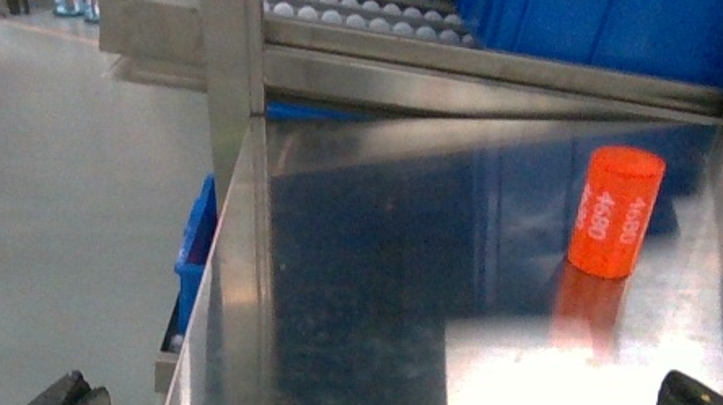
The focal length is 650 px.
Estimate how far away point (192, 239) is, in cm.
106.0
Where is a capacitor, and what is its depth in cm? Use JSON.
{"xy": [614, 210], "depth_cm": 43.9}
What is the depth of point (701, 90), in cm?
80.0
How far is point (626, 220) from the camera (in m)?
0.44
